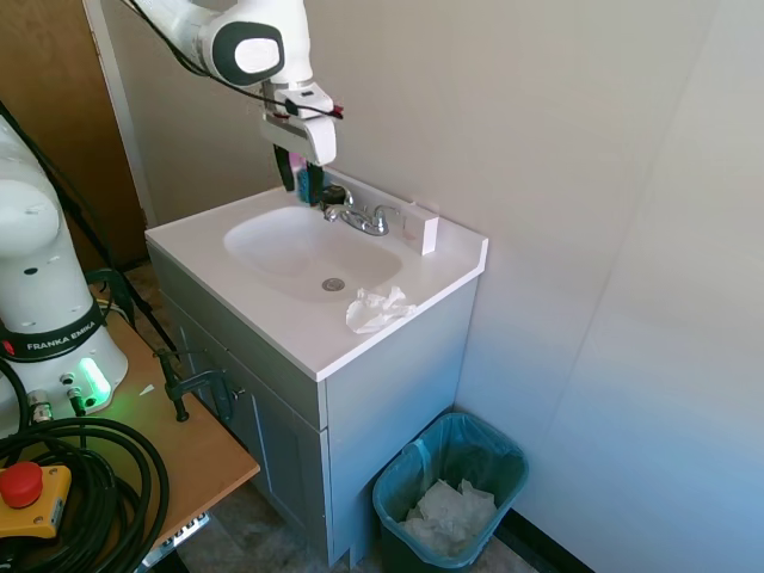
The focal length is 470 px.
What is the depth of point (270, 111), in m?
0.837
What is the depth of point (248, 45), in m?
0.662
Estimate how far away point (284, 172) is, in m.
0.914
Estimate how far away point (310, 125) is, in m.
0.753
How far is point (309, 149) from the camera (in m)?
0.792
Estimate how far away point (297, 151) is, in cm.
82.2
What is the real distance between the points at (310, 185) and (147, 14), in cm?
34.3
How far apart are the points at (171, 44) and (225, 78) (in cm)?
11.8
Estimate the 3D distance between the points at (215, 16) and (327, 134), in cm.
22.6
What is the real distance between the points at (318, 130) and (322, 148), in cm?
3.0
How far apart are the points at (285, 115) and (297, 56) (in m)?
0.095
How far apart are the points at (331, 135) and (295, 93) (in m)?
0.085
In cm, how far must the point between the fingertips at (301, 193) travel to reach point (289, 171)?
5.2
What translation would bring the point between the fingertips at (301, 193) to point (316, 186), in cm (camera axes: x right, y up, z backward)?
3.7, 0.4, 4.9
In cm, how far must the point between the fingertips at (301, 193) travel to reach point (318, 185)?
6.3
